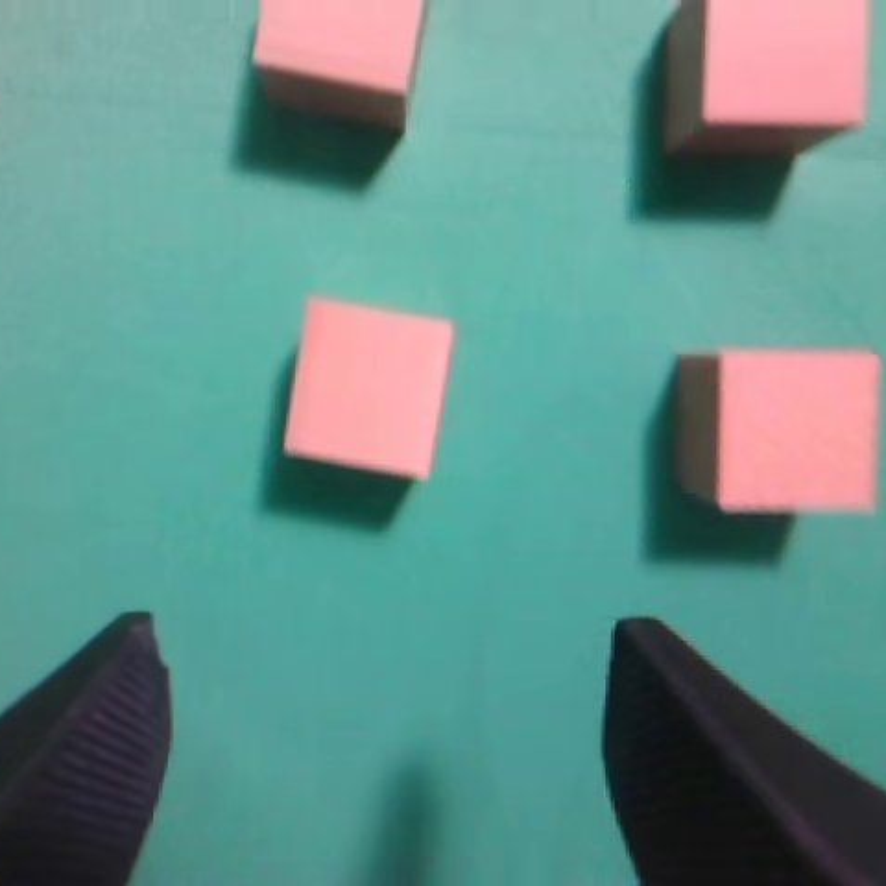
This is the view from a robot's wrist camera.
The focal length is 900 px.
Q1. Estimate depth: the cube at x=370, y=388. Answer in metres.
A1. 0.184 metres

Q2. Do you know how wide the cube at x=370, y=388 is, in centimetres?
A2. 3.0 centimetres

